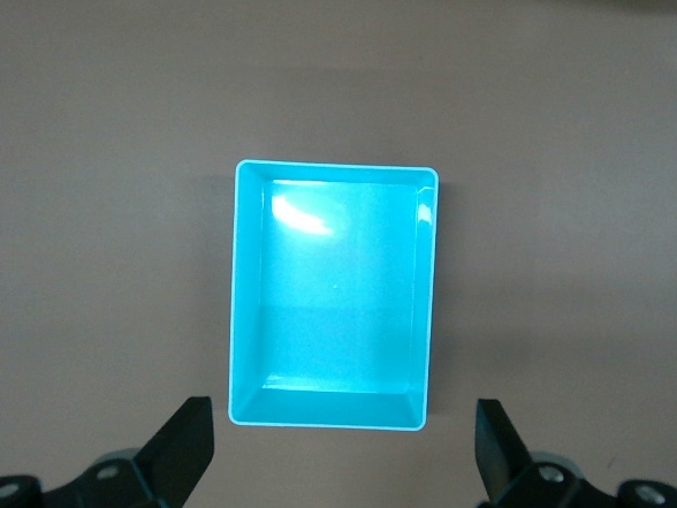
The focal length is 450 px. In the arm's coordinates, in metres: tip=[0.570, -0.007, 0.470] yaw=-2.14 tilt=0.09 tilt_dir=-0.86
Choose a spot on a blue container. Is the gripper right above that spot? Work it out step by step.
Blue container: pixel (244, 296)
Spot straight below the gripper: (357, 298)
Offset right in the image ≈ -0.144 m
Offset up in the image ≈ 0.012 m
Image right, in the arm's axes = (cos(yaw), sin(yaw)) = (cos(-2.14), sin(-2.14)) = (-0.539, -0.842)
Image up, in the arm's axes = (-sin(yaw), cos(yaw)) = (0.842, -0.539)
Move = offset right × image right + offset up × image up = -0.144 × (-0.539, -0.842) + 0.012 × (0.842, -0.539) = (0.088, 0.115) m
Target = tip + move = (0.570, -0.007) + (0.088, 0.115) = (0.658, 0.108) m
Distance to move = √(0.088² + 0.115²) = 0.145 m
Lined up (within 0.02 m)? 0.145 ≥ 0.02, so no
